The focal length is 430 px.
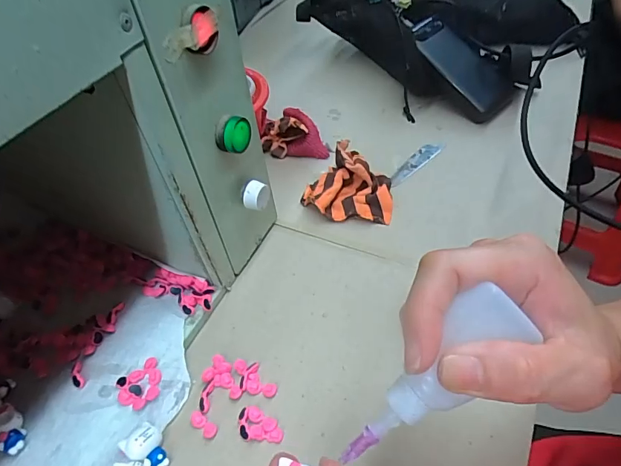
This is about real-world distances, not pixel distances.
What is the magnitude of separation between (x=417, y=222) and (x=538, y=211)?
12.7cm

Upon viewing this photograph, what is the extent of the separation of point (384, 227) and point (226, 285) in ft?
0.56

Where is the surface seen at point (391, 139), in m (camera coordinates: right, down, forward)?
(0.106, -0.121, 0.554)

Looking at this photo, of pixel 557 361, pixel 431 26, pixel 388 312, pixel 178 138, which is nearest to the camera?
pixel 557 361

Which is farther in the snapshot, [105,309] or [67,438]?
[105,309]

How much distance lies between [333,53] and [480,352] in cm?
66.7

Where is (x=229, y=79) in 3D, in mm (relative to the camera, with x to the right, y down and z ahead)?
(-61, -116, 322)

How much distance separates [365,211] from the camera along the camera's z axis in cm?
45.1

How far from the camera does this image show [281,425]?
319 mm

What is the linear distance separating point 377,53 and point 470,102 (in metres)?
0.17

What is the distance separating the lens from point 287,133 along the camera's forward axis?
1.718ft

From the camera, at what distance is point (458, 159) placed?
1.691 feet

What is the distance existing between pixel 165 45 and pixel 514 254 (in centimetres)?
22.4

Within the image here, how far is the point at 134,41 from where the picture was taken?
23.5 centimetres

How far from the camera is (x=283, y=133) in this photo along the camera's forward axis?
20.64 inches

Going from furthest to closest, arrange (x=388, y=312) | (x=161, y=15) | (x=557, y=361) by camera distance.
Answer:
(x=388, y=312), (x=161, y=15), (x=557, y=361)

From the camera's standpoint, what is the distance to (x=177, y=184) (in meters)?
0.30

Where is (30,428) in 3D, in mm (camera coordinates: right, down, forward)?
(-207, 144, 315)

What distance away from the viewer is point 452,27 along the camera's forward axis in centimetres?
59.3

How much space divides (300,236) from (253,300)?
8.9 cm

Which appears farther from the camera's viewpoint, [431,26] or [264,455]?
[431,26]

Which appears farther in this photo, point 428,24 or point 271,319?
point 428,24

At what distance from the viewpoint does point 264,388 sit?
338 millimetres
